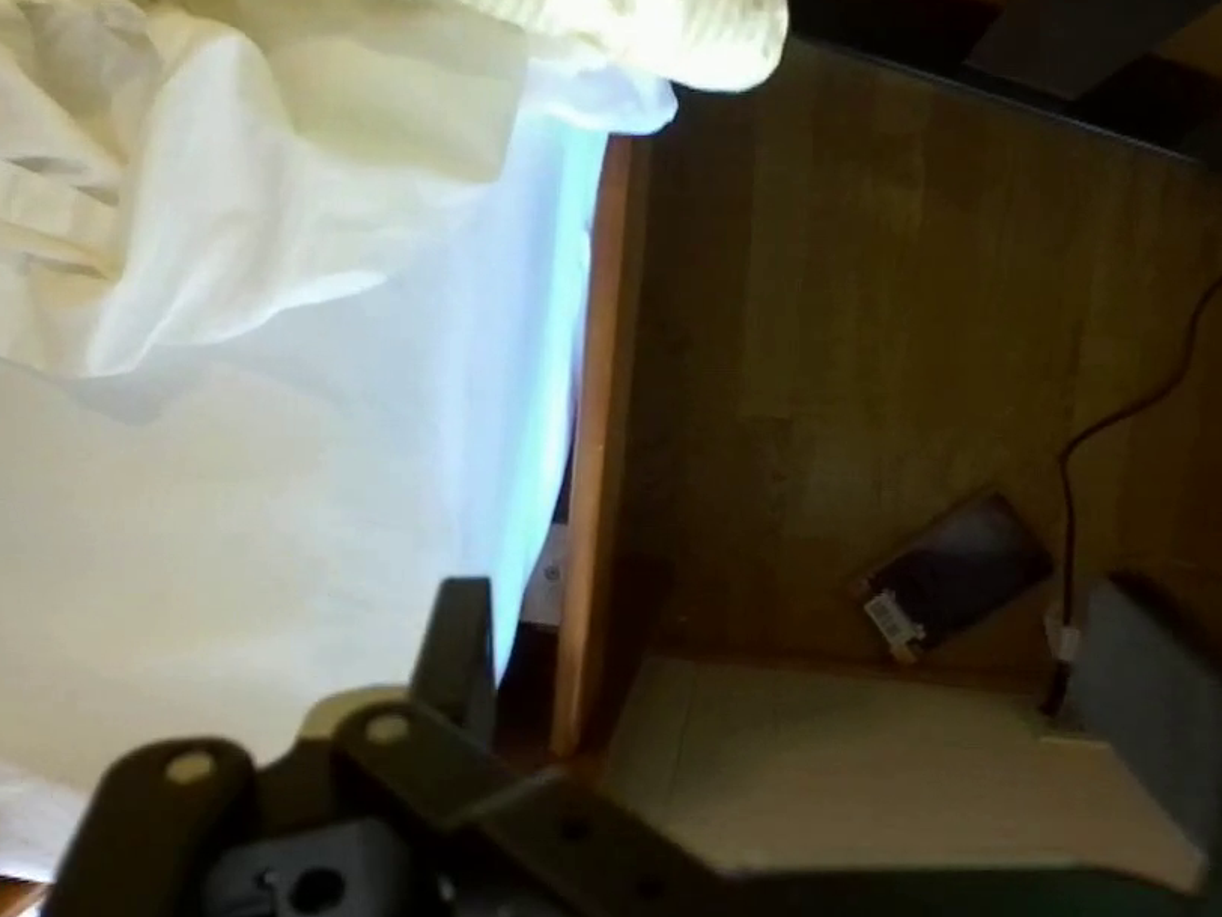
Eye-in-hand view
- dist the mattress at (148, 488) to the dark-covered book at (966, 562)? Give it in inches.
- Roughly 37.5 inches.
- Which of the rumpled white sheet at (265, 217) and the pale barcode label at (890, 619) is at the greater distance from the camera?
- The pale barcode label.
- Determine the physical width of the dark-covered book at (966, 562). Give it in inches.
- Roughly 4.6 inches.
- What's the camera's distance to the mattress at (148, 488)? Give it in inches.
- Roughly 17.2 inches.
- Give the depth of the dark-covered book at (966, 562) relative to the camera. Give it in inches.
- Roughly 46.8 inches.
- What's the as-the-crow-flies distance from the pale barcode label at (890, 619) to the wooden bed rail at (598, 456)? Give it in inches.
- Roughly 26.0 inches.
